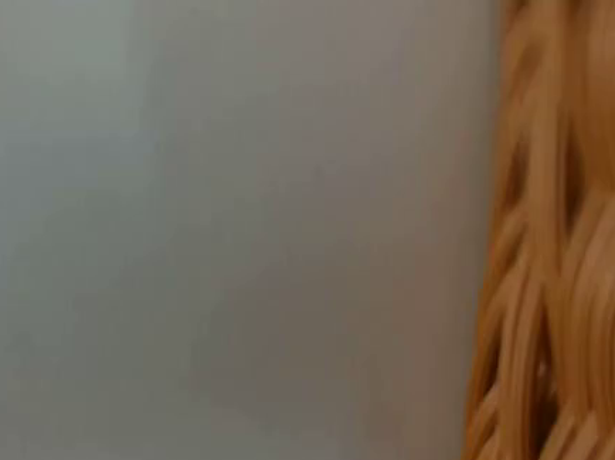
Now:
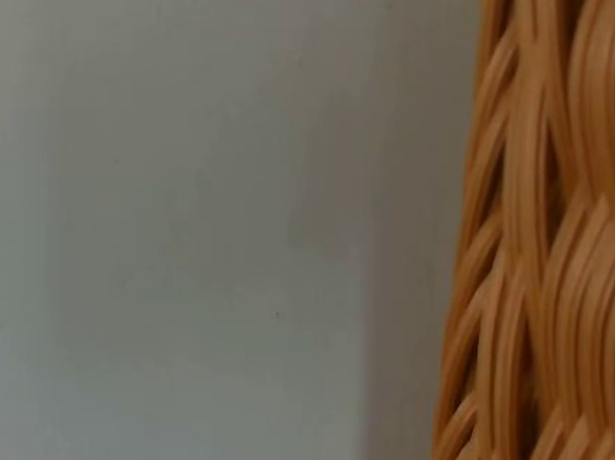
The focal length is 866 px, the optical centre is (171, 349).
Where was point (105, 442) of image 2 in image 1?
out of view
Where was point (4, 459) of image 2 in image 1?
out of view
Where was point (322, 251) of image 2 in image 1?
out of view
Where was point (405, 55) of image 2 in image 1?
out of view
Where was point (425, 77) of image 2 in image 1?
out of view
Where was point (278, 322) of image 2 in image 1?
out of view
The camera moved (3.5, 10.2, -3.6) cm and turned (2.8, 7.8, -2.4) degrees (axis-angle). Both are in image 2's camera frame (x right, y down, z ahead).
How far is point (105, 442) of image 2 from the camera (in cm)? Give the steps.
Match in image 1: out of view, so can't triangulate
Estimated depth ≈ 20.0 cm
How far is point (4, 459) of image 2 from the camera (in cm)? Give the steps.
Match in image 1: out of view, so can't triangulate
Estimated depth ≈ 19.3 cm
